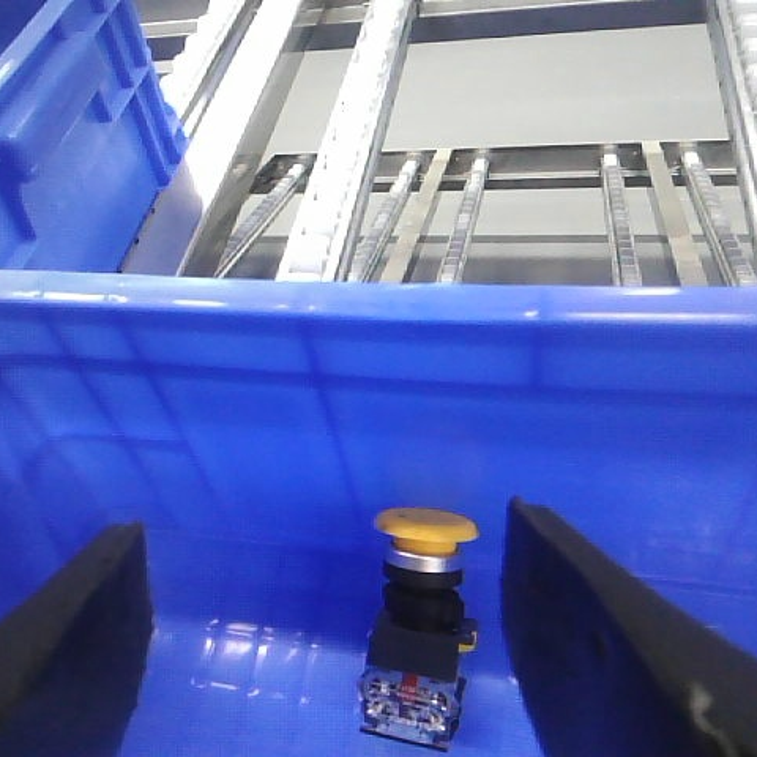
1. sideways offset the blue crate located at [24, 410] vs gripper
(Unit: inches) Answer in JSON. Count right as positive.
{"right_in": -4.3}
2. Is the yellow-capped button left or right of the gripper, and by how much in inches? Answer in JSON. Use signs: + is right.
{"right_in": 1.5}
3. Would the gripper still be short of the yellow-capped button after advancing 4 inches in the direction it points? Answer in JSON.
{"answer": true}
